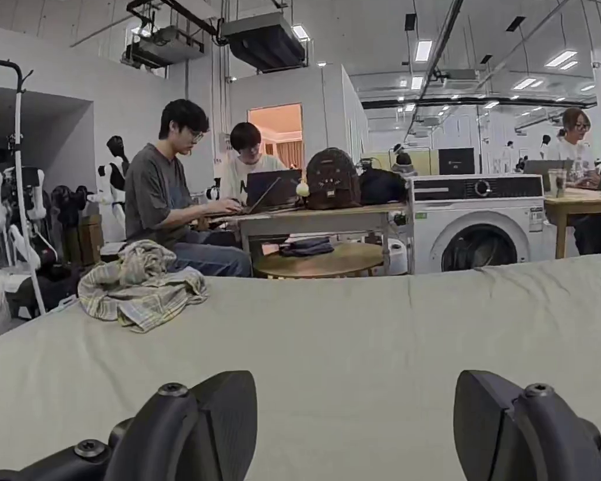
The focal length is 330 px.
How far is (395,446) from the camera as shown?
0.312 metres

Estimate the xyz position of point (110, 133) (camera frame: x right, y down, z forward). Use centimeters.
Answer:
(-295.1, -157.4, 442.4)

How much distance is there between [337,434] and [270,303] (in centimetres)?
49.1

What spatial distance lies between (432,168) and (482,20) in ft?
13.356

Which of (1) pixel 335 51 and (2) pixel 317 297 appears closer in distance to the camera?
(2) pixel 317 297

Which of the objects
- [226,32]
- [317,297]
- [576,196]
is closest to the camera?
[317,297]

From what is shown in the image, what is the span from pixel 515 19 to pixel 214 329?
919.2cm

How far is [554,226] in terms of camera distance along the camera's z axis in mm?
1183

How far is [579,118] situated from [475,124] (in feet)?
19.845

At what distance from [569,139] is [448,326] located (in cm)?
217.5

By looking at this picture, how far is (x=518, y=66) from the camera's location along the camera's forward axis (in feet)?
20.485

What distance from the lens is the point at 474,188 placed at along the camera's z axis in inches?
47.27

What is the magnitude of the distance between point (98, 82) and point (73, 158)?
1.184m

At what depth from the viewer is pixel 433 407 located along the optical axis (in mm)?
364

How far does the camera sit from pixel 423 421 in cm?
34.5

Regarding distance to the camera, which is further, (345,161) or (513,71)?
(513,71)

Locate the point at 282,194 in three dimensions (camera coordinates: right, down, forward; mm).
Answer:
(-85, -214, 1532)

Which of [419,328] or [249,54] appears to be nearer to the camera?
[419,328]

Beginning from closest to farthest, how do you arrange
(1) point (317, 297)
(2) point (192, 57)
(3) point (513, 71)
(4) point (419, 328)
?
(4) point (419, 328)
(1) point (317, 297)
(2) point (192, 57)
(3) point (513, 71)

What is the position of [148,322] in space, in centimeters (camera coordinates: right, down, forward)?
(-34.3, 18.2, 68.6)

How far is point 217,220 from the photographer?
1534mm

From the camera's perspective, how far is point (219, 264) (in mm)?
1471

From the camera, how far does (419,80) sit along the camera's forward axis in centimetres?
709.6
